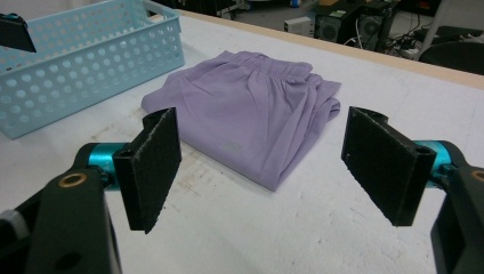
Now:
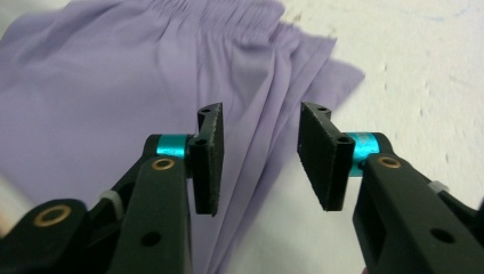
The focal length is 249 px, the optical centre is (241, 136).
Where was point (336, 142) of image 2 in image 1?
on the gripper
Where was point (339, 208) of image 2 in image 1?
on the gripper
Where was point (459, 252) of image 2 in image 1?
on the gripper
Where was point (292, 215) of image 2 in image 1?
out of view
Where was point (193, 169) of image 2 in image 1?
on the gripper
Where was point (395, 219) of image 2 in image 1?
on the gripper
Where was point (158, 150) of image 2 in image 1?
on the gripper
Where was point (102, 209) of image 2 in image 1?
on the gripper
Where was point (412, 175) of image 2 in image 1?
on the gripper
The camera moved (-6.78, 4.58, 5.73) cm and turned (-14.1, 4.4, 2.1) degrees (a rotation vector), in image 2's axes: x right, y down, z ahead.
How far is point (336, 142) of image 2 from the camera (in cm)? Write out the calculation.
Match in image 1: it moves with the camera, so can't triangulate
Depth ≈ 8.0 cm
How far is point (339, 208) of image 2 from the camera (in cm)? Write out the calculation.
Match in image 1: it moves with the camera, so can't triangulate
Depth ≈ 9.0 cm
